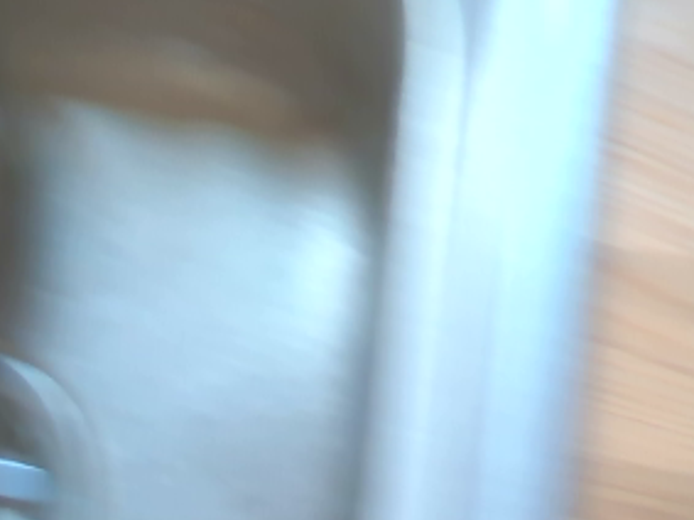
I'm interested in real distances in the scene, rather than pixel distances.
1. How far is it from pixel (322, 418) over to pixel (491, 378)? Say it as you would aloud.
forty millimetres
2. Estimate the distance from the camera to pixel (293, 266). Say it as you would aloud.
three hundred forty-five millimetres
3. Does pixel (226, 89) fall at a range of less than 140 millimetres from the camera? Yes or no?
no
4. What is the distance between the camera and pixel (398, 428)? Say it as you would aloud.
three hundred thirty-one millimetres
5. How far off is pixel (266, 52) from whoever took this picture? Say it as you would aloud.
three hundred fifty-three millimetres
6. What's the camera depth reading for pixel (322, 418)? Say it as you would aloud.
three hundred forty millimetres
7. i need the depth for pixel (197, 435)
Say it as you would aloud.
three hundred forty-three millimetres
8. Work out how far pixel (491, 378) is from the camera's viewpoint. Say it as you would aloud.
three hundred thirty-one millimetres
